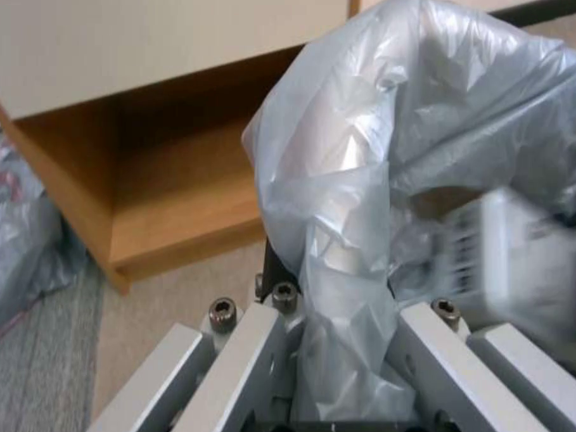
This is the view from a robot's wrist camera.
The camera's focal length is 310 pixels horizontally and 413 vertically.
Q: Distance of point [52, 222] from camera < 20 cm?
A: no
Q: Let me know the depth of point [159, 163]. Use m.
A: 0.578 m
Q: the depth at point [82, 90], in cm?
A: 31.4 cm
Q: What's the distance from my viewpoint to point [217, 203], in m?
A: 0.525 m
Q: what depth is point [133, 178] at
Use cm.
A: 56.1 cm
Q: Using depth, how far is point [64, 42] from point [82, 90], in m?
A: 0.039 m
